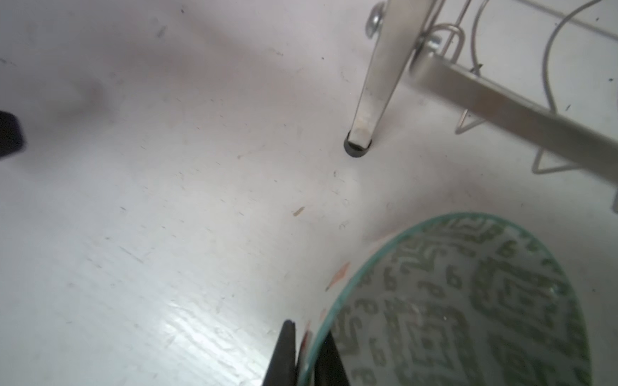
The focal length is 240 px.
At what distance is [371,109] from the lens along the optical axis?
113mm

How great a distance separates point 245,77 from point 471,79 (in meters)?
0.137

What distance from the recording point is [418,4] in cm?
6.4

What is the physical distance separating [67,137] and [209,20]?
0.404 ft

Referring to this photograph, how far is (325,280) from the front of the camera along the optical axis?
0.462 ft

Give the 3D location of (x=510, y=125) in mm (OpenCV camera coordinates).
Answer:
(66, -21, 79)

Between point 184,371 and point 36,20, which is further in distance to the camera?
point 36,20

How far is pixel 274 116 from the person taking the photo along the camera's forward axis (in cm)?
15.9

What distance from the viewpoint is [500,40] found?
0.544 ft

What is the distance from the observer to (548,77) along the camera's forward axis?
0.528ft

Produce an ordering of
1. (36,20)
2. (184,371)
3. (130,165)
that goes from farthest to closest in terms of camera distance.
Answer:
(36,20) > (130,165) > (184,371)

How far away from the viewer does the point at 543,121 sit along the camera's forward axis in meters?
0.074

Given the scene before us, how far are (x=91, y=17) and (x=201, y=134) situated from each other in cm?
12.5

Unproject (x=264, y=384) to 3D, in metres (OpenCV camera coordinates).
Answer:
(-0.012, 0.049, 0.065)

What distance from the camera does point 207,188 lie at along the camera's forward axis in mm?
151

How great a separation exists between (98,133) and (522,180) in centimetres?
27.6

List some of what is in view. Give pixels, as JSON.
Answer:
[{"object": "bowl", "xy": [481, 318]}]

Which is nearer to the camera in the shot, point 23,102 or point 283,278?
point 283,278
